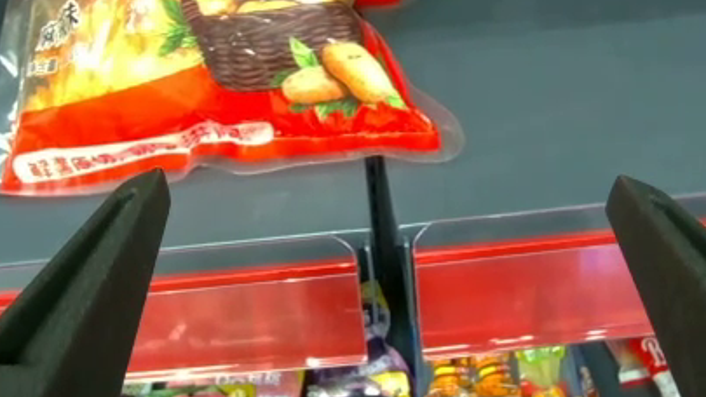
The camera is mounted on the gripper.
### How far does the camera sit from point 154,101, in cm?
24.4 cm

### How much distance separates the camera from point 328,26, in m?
0.241 m

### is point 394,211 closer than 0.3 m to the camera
yes

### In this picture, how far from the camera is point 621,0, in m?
0.293 m

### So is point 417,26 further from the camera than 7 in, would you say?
yes

